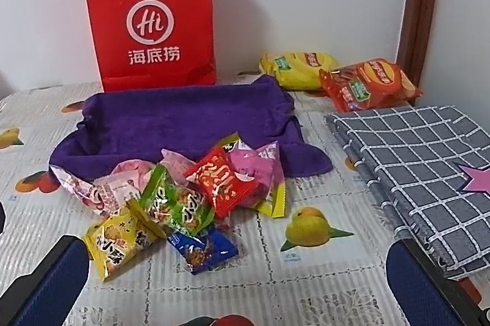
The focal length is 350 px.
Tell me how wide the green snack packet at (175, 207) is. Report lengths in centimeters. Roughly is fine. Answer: ~5 cm
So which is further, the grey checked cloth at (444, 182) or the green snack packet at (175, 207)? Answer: the grey checked cloth
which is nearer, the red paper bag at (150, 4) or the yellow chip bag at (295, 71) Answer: the red paper bag
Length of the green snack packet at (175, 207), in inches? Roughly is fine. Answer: ~3 in
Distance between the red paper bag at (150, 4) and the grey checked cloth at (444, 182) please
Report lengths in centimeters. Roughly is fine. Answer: ~54 cm
